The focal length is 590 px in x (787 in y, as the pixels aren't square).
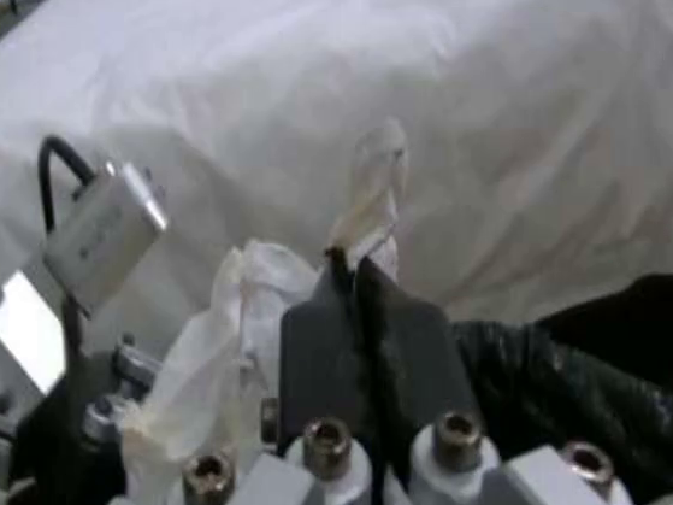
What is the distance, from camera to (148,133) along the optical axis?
1.495 feet

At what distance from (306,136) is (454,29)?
14.1cm

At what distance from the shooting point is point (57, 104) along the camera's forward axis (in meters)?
0.476

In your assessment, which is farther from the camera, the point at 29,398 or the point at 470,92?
the point at 470,92

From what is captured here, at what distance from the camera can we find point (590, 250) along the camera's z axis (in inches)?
22.30

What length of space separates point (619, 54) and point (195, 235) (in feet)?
1.229

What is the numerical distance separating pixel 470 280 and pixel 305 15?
0.232m

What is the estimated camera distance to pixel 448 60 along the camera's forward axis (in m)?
0.492

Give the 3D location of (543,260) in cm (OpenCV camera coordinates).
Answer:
(19.2, 0.7, 56.0)

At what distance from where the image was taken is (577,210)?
1.792 feet

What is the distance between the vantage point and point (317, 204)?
0.484 m

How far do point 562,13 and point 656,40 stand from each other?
0.285ft

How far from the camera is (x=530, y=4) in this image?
20.01 inches

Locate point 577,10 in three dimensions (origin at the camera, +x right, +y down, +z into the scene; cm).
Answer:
(20.1, -15.1, 51.3)

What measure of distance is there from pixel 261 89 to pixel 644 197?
355 millimetres

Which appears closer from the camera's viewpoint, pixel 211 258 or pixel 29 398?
pixel 29 398

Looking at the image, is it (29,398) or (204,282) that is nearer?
(29,398)

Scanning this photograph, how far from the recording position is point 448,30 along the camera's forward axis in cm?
49.8

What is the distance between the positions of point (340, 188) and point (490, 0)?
0.175m

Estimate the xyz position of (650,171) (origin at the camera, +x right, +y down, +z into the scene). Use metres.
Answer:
(0.281, -0.053, 0.547)

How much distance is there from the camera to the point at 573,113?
0.519 metres
